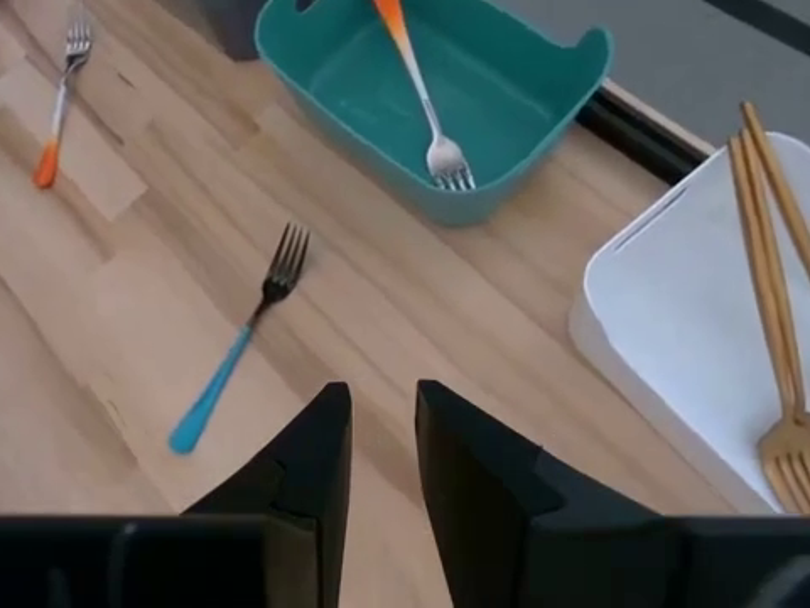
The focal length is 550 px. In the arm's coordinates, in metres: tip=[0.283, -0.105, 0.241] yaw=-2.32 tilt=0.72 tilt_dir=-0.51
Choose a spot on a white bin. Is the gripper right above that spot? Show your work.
White bin: pixel (645, 321)
Going straight down, the gripper lands at: (434, 463)
Gap right in the image ≈ 0.135 m
Gap up in the image ≈ 0.083 m
Image right, in the arm's axes = (cos(yaw), sin(yaw)) = (cos(-2.32), sin(-2.32)) = (-0.681, -0.732)
Image up, in the arm's axes = (-sin(yaw), cos(yaw)) = (0.732, -0.681)
Move = gap right × image right + gap up × image up = 0.135 × (-0.681, -0.732) + 0.083 × (0.732, -0.681) = (-0.031, -0.155) m
Target = tip + move = (0.283, -0.105) + (-0.031, -0.155) = (0.252, -0.260) m
Length of the move = √((-0.031)² + (-0.155)²) = 0.158 m
Lined up (within 0.02 m)? 0.158 ≥ 0.02, so no
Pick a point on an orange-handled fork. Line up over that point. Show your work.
Orange-handled fork: pixel (417, 85)
Going straight down, the gripper lands at: (434, 463)
Gap right in the image ≈ 0.004 m
Gap up in the image ≈ 0.257 m
Image right, in the arm's axes = (cos(yaw), sin(yaw)) = (cos(-2.32), sin(-2.32)) = (-0.681, -0.732)
Image up, in the arm's axes = (-sin(yaw), cos(yaw)) = (0.732, -0.681)
Move = gap right × image right + gap up × image up = 0.004 × (-0.681, -0.732) + 0.257 × (0.732, -0.681) = (0.185, -0.178) m
Target = tip + move = (0.283, -0.105) + (0.185, -0.178) = (0.468, -0.283) m
Length of the move = √(0.185² + (-0.178)²) = 0.257 m
Lined up before the move (within 0.02 m)? 0.257 ≥ 0.02, so no
